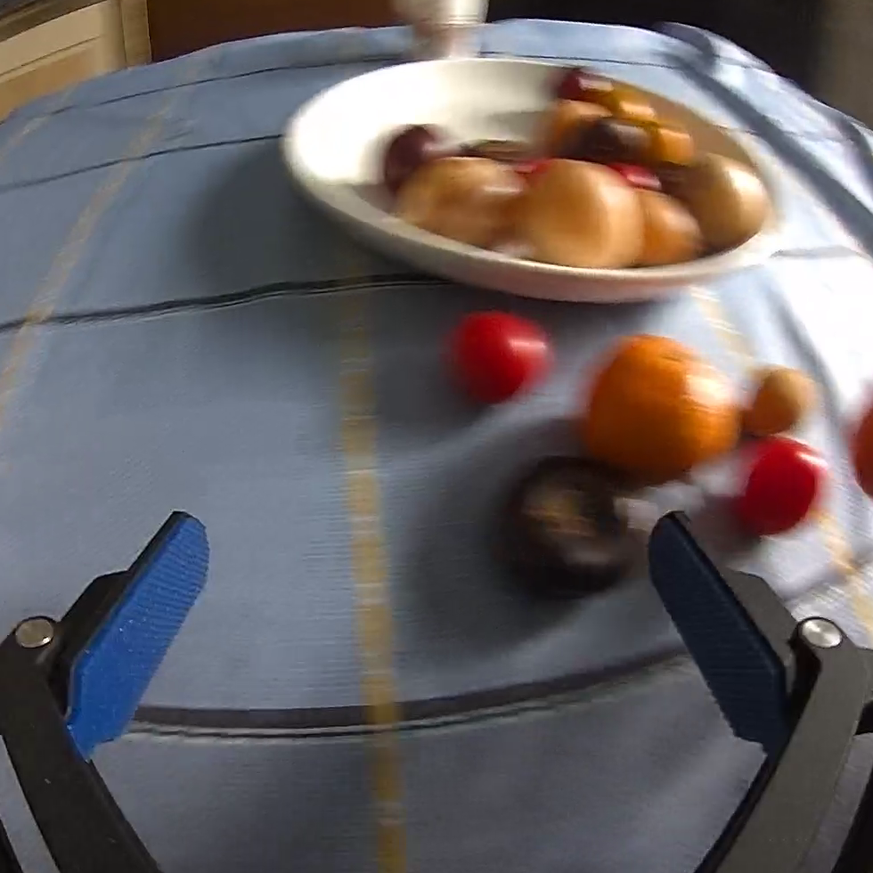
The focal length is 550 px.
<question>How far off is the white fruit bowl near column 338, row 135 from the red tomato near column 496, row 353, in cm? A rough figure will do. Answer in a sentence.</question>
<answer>The white fruit bowl near column 338, row 135 lies at a distance from the red tomato near column 496, row 353 of about 17 cm.</answer>
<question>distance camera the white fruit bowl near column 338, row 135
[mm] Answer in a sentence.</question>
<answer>Looking through the camera, the white fruit bowl near column 338, row 135 is about 276 mm away.</answer>
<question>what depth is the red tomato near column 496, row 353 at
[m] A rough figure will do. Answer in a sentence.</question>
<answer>The range from the camera to the red tomato near column 496, row 353 is 0.17 m.</answer>
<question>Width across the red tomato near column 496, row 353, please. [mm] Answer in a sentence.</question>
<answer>The physical width of the red tomato near column 496, row 353 comes out to 33 mm.</answer>
